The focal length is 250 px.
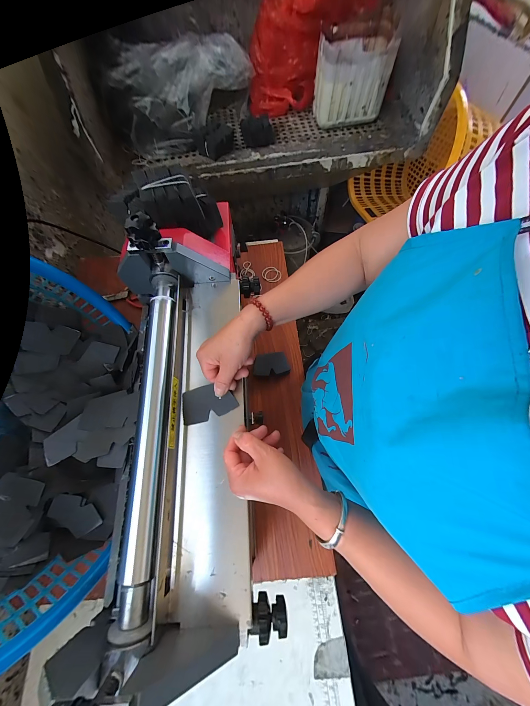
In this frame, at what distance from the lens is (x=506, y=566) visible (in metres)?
0.13

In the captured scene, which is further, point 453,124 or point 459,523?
point 453,124

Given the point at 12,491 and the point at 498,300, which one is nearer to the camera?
the point at 498,300

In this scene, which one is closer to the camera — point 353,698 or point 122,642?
point 122,642

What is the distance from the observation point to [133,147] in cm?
81.3

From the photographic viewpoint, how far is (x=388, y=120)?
2.550 ft

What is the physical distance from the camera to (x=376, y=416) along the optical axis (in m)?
0.19

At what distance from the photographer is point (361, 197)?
1.22 m

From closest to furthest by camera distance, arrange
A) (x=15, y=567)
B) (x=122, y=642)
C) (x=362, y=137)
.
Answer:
(x=122, y=642) < (x=15, y=567) < (x=362, y=137)

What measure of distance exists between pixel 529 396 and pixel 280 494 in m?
0.24

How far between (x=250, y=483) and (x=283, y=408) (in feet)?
0.93

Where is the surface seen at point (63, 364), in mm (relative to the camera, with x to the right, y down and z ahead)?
(-390, 22, 479)

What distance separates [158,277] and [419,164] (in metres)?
1.36

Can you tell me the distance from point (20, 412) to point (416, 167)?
5.431 feet

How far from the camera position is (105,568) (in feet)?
1.29

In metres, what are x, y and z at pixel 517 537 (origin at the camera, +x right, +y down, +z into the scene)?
(0.129, 0.094, 0.126)

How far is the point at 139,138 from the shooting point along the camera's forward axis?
0.76 metres

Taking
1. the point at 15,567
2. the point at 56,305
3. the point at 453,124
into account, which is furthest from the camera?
the point at 453,124

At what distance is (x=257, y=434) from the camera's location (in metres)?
0.34

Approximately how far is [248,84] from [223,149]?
0.21 meters

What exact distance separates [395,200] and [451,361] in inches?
57.98

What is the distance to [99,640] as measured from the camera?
0.926 ft

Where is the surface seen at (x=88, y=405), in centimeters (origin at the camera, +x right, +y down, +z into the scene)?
(-31.1, 9.2, 43.6)
